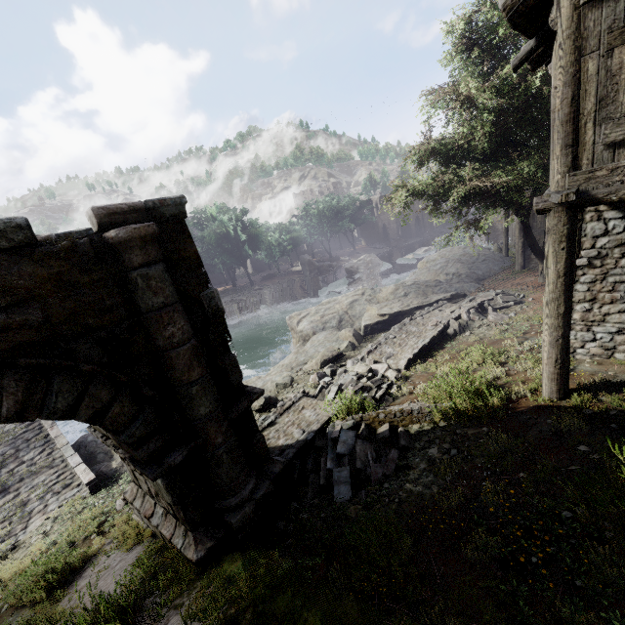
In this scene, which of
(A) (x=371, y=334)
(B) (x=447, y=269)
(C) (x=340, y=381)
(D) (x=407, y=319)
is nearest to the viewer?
(C) (x=340, y=381)

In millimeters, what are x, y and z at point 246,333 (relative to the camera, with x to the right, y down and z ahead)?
(-6516, 2075, 30891)

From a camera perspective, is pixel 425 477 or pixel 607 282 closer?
pixel 425 477

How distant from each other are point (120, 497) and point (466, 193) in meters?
16.5

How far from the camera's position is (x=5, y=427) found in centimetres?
1277

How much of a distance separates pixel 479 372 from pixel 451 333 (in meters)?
4.31

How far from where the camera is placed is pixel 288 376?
12945mm

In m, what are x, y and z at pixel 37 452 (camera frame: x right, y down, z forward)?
(-10.64, 5.42, 12.09)

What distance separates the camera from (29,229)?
3.68 m

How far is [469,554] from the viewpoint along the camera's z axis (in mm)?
4051

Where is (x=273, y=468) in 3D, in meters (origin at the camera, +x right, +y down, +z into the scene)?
(-0.80, 3.23, 6.48)

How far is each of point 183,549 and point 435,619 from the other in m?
4.02

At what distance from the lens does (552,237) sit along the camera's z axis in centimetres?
563

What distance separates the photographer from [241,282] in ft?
176

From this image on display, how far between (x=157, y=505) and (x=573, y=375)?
31.0ft

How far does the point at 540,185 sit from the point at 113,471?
19665 millimetres

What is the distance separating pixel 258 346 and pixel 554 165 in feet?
77.8

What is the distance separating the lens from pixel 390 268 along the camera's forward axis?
1903 inches

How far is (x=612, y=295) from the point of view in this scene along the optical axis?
7.00m

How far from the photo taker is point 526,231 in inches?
648

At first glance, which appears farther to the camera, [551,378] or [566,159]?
[551,378]

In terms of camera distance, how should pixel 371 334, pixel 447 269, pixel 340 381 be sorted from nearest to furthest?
pixel 340 381, pixel 371 334, pixel 447 269

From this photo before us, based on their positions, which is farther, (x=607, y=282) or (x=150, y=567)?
(x=607, y=282)
